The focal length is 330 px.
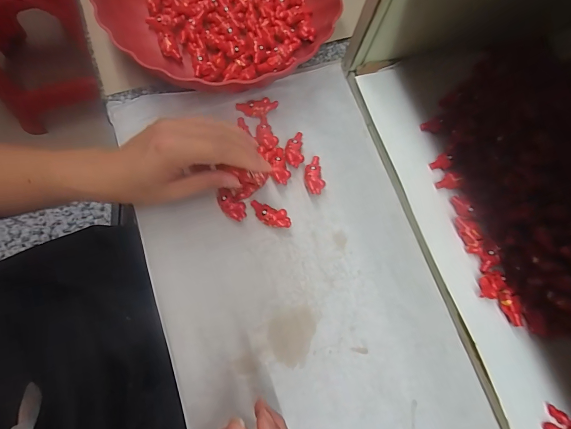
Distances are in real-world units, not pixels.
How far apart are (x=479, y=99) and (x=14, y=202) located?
0.45m

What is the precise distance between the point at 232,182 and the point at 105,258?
0.22m

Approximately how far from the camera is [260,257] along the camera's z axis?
11.93 inches

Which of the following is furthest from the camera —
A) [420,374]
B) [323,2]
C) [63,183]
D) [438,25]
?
[323,2]

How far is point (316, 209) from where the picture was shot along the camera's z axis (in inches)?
12.83

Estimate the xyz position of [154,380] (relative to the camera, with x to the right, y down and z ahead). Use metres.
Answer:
(-0.144, 0.182, 0.353)

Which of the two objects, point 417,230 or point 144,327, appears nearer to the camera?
point 417,230

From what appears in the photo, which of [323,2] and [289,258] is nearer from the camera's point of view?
[289,258]

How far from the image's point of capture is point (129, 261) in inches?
15.50

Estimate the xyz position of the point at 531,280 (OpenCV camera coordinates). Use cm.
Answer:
(21.2, 5.7, 29.4)

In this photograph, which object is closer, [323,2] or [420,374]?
[420,374]

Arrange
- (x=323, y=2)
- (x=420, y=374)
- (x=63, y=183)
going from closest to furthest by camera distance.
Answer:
(x=63, y=183) < (x=420, y=374) < (x=323, y=2)

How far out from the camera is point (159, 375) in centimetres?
35.8

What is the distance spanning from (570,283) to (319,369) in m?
0.22

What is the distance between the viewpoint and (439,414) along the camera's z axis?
0.925 feet

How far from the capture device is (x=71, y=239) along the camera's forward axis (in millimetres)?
421

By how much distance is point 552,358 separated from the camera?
287 millimetres

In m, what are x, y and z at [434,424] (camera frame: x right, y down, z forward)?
(0.123, 0.174, 0.279)

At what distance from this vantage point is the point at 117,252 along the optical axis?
0.40 metres

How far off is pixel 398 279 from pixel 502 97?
0.22m

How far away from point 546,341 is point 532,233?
92 millimetres

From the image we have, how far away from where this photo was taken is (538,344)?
28.8 cm

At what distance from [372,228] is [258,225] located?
11.1 cm
